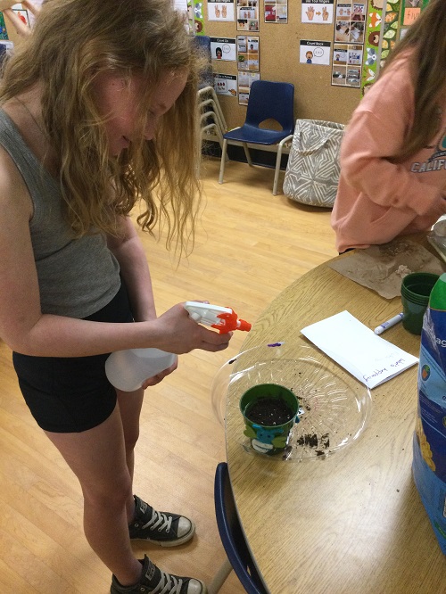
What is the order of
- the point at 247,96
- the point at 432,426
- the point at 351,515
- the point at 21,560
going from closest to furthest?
1. the point at 432,426
2. the point at 351,515
3. the point at 21,560
4. the point at 247,96

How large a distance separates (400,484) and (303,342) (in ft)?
1.23

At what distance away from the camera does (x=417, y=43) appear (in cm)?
121

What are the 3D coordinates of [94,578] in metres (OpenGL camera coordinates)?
(-0.38, -0.83, -1.46)

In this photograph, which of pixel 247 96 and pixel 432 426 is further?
pixel 247 96

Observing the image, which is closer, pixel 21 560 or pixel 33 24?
pixel 33 24

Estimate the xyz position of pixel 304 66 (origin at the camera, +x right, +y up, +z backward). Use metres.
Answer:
(0.62, 1.74, -3.72)

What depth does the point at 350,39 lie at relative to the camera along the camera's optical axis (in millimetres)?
3439

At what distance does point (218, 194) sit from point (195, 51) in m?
3.13

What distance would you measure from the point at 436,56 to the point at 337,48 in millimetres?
2629

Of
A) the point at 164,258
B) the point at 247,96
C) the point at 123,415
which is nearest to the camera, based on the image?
the point at 123,415

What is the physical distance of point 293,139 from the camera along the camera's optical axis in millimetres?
3629

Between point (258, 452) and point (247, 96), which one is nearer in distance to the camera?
point (258, 452)

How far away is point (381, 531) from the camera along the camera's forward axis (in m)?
0.72

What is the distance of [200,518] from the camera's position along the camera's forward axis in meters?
1.60

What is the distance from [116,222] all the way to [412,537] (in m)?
0.75

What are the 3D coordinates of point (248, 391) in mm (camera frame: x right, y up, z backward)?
(44, -164, -852)

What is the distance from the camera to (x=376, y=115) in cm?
123

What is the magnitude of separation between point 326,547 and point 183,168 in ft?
2.41

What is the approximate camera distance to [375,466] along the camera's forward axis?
805mm

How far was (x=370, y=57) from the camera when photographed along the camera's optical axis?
3402 millimetres

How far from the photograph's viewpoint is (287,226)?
3.39 m

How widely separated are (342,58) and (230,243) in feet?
5.24
